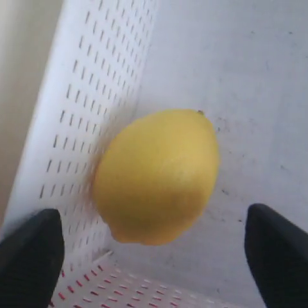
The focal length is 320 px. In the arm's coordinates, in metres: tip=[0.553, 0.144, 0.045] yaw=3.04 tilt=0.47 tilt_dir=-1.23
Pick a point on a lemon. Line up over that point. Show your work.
Lemon: pixel (157, 173)
Where the gripper would land: (159, 224)
Error right in the image ≈ -0.001 m
Error up in the image ≈ 0.021 m
Image right, in the arm's axes = (cos(yaw), sin(yaw)) = (cos(3.04), sin(3.04)) = (-0.995, 0.101)
Image up, in the arm's axes = (-sin(yaw), cos(yaw)) = (-0.101, -0.995)
Move = error right × image right + error up × image up = -0.001 × (-0.995, 0.101) + 0.021 × (-0.101, -0.995) = (-0.001, -0.021) m
Target = tip + move = (0.553, 0.144) + (-0.001, -0.021) = (0.552, 0.123) m
Distance to move = √((-0.001)² + (-0.021)²) = 0.021 m
Lined up to begin with (within 0.02 m)? 0.021 ≥ 0.02, so no
